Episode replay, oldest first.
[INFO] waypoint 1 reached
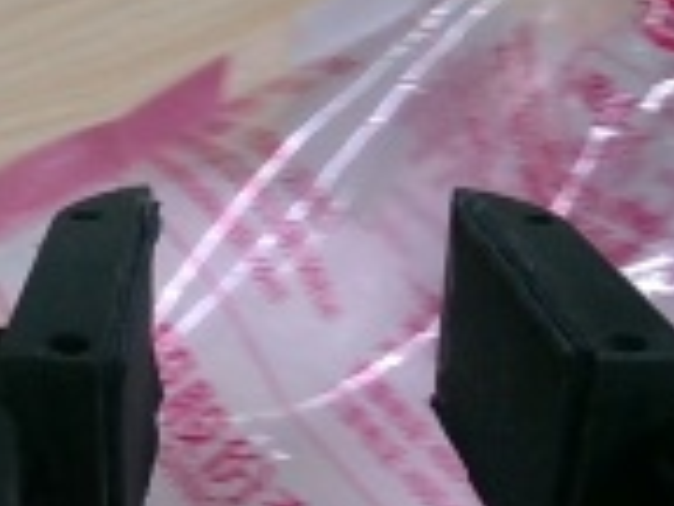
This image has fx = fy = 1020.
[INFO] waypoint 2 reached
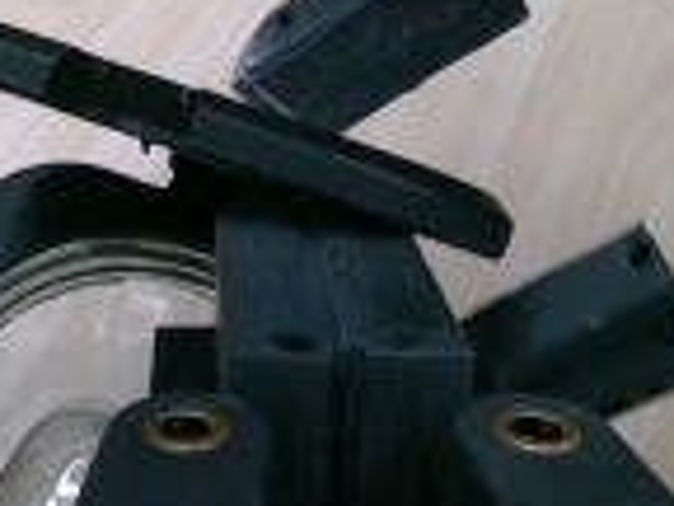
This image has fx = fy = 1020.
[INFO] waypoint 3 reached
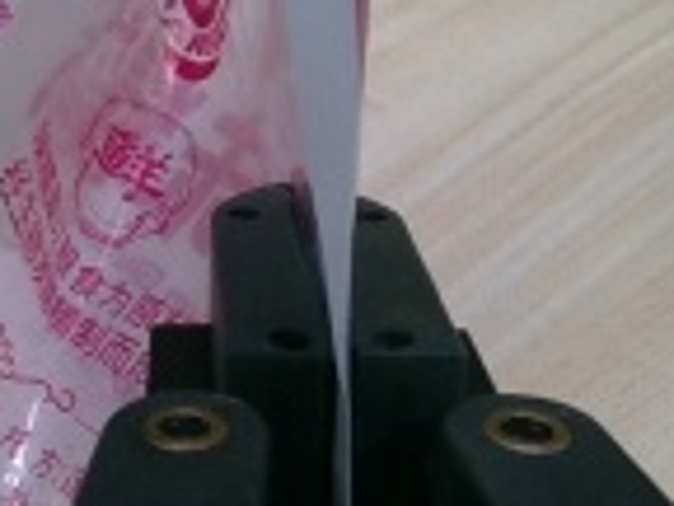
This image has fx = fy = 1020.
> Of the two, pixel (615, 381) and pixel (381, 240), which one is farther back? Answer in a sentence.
The more distant is pixel (615, 381).
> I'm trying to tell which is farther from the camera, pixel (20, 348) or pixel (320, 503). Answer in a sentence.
Pixel (20, 348) is further away.
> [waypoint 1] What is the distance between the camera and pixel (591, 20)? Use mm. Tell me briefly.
Roughly 170 mm from the viewpoint.
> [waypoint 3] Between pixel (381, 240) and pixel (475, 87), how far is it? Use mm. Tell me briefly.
approx 93 mm
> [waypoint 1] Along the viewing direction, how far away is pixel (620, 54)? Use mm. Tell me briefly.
Approximately 171 mm.
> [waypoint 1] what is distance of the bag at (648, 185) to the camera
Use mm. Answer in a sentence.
The bag at (648, 185) sits about 162 mm away.
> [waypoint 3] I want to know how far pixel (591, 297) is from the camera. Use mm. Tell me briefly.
Looks like 169 mm.
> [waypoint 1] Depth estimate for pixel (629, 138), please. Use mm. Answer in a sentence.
It's 166 mm away.
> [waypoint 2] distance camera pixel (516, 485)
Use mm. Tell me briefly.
Approximately 68 mm.
